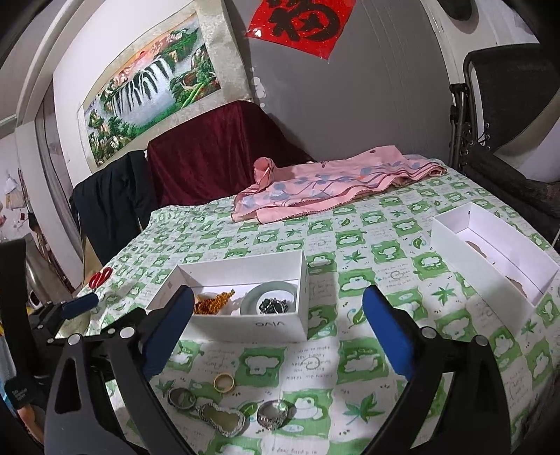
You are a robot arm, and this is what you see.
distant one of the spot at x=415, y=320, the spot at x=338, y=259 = the spot at x=338, y=259
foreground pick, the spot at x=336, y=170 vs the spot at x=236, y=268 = the spot at x=236, y=268
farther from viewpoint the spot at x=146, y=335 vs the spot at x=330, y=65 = the spot at x=330, y=65
